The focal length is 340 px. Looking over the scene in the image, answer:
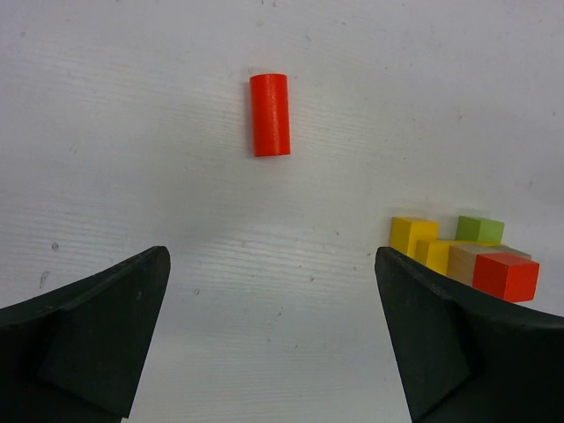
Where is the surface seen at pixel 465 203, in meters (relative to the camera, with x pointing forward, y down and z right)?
(0.300, -0.010, 0.157)

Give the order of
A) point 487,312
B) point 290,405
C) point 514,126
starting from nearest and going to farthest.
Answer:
point 487,312, point 290,405, point 514,126

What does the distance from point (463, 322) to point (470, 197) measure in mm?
257

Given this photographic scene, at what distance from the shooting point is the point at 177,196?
8.95 inches

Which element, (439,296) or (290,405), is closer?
(439,296)

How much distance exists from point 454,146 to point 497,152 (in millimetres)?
50

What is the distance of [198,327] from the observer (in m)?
0.246

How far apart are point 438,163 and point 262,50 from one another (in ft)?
0.545

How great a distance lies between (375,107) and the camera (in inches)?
10.14

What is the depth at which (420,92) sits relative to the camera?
26.6 cm

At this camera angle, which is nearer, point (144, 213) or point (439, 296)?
point (439, 296)

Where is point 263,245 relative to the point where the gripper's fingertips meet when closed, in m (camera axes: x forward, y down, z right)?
(0.102, -0.002, -0.010)

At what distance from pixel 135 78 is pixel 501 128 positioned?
0.295m

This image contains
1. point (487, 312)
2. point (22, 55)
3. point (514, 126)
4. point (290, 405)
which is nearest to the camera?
point (487, 312)

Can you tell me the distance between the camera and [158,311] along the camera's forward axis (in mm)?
138

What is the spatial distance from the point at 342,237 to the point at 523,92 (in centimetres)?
20.9

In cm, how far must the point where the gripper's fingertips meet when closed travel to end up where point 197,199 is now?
10.4

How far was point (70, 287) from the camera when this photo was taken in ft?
0.317

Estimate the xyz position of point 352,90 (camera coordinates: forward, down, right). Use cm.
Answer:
(25.0, -9.1, 4.8)

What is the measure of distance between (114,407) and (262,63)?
0.677 feet

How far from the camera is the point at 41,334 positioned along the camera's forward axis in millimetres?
72

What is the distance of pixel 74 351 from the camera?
84 millimetres

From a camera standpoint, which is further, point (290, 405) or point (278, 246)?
point (290, 405)

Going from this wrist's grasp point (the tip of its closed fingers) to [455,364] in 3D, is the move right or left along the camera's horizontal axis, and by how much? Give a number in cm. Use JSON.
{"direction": "right", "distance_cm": 4.8}

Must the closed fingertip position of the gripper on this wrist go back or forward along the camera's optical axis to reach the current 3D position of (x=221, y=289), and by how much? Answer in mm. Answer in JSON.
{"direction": "forward", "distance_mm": 98}

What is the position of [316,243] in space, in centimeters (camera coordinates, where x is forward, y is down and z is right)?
(26.2, 2.2, 2.2)

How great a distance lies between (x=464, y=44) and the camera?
0.887 ft
